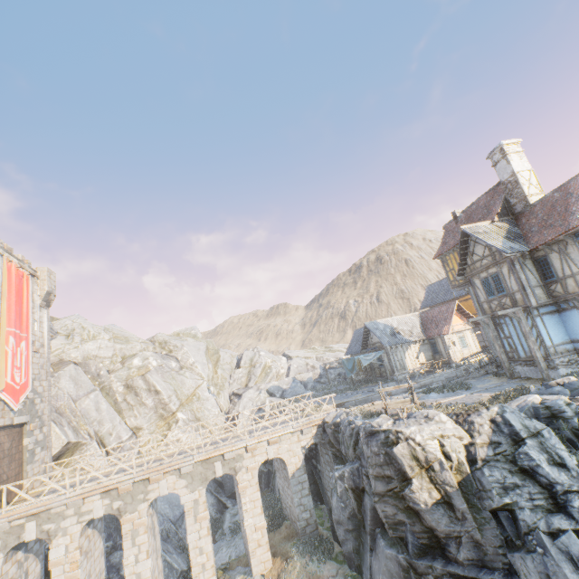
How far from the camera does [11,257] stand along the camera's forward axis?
18.1m

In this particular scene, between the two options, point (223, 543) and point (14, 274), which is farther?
point (223, 543)

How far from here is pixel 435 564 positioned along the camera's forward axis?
417 inches

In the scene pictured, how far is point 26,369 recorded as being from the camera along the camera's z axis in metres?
18.1

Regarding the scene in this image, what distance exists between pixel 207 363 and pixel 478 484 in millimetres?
34064

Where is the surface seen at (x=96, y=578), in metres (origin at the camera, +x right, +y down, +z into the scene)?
(-10.36, 15.51, 15.53)

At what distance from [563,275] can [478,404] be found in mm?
8376

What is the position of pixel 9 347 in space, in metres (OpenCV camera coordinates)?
(-15.99, 3.33, 16.53)

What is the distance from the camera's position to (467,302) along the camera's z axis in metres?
32.4

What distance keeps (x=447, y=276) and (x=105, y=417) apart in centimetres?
3283

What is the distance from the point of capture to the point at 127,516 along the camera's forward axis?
14.9 meters

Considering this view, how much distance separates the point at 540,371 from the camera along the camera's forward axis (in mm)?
15930

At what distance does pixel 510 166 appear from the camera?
749 inches

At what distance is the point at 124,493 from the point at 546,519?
18.1 m

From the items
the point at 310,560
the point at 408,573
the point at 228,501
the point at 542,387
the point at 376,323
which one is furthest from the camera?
the point at 376,323

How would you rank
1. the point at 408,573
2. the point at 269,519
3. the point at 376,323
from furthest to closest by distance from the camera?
the point at 376,323
the point at 269,519
the point at 408,573

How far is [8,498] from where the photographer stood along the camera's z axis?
15.4 metres

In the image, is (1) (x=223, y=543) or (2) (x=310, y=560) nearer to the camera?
(2) (x=310, y=560)

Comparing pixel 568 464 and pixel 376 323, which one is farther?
pixel 376 323

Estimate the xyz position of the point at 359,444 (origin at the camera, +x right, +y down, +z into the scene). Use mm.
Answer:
(3587, 7939, 14812)

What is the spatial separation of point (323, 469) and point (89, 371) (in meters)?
24.3

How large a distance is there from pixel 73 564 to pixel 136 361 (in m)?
20.9

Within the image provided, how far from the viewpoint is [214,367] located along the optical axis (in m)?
39.9
